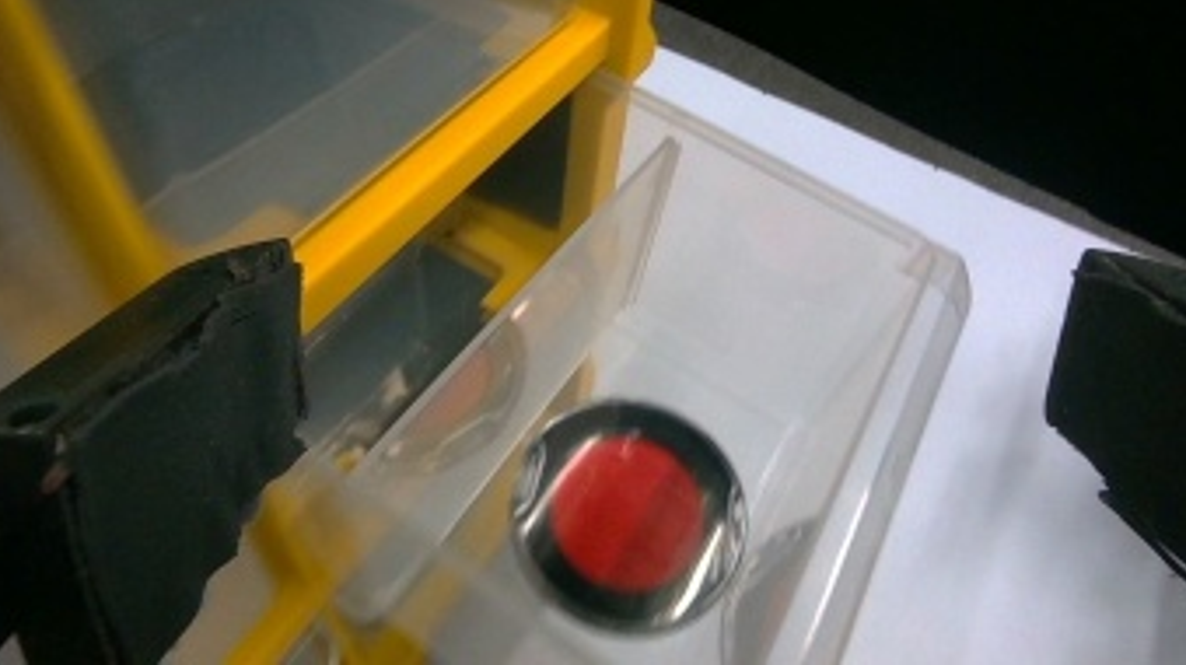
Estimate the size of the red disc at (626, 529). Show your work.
Actual size ≈ 4.0 cm
Edge pixels: (626, 435), (626, 593)
Size in pixels = 593 - 435 = 158 px
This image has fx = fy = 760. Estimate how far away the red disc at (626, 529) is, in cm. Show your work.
Depth = focal length × actual size / size in pixels = 760 × 4.0 / 158 = 19.2 cm
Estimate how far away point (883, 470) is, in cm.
13.7
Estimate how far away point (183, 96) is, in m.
0.102
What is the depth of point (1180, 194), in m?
1.361
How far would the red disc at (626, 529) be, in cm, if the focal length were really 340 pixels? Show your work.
Depth = focal length × actual size / size in pixels = 340 × 4.0 / 158 = 8.6 cm
